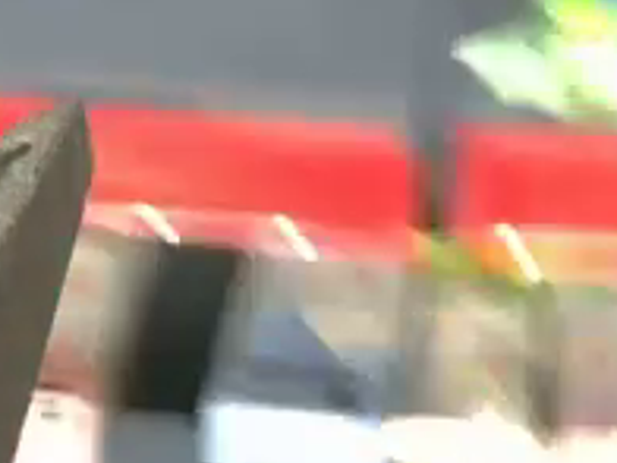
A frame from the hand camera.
Input: What's the depth of the point at (212, 162) in this frame?
Output: Around 0.340m
Input: How much distance separates the camera from the point at (376, 303)?
Output: Around 0.735m
Input: Report the depth value at the point at (114, 429).
Output: Around 0.740m
